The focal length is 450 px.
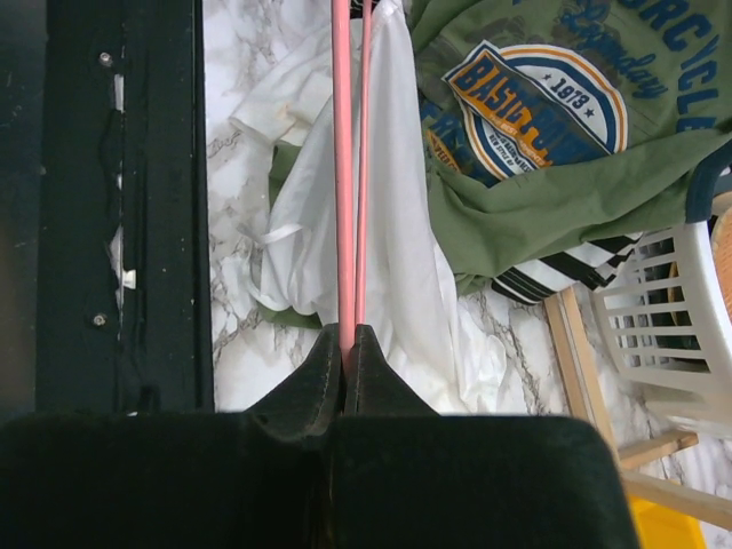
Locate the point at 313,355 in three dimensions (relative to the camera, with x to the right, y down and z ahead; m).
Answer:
(-0.014, 0.020, 0.115)

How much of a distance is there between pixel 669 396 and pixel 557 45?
362 mm

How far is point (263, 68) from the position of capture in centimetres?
45.3

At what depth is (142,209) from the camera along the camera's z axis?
0.40 meters

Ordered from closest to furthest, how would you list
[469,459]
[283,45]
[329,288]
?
[469,459] < [329,288] < [283,45]

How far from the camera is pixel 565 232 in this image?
0.39 m

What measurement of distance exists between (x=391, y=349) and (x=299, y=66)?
294mm

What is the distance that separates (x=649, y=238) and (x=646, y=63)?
0.510ft

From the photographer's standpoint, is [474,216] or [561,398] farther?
[561,398]

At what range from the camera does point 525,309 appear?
0.49m

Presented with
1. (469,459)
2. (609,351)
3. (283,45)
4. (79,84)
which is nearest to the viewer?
(469,459)

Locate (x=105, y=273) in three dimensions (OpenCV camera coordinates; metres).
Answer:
(-0.225, -0.003, 0.381)

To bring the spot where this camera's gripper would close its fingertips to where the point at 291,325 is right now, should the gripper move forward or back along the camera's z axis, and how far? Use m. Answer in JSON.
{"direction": "forward", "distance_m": 0.260}

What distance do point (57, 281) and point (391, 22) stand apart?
0.33 metres

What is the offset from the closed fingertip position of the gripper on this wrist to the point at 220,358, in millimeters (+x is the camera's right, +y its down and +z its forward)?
(-126, 53, 248)

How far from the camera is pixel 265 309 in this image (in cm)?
40.0

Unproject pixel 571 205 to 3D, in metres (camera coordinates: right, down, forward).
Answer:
(0.174, -0.062, 0.384)

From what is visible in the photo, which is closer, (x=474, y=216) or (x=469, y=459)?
(x=469, y=459)

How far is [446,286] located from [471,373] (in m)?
0.10

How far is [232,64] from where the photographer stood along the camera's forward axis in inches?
17.48

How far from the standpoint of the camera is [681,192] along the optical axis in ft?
1.15

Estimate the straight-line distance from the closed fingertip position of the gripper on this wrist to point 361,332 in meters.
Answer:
0.01

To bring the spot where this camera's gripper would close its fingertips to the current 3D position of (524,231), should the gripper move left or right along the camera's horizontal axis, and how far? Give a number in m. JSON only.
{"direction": "right", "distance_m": 0.143}

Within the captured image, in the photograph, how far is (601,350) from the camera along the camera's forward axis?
0.51 meters

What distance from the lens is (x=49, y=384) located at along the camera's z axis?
14.01 inches

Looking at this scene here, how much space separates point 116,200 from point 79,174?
0.04 metres

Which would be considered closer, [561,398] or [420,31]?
[420,31]
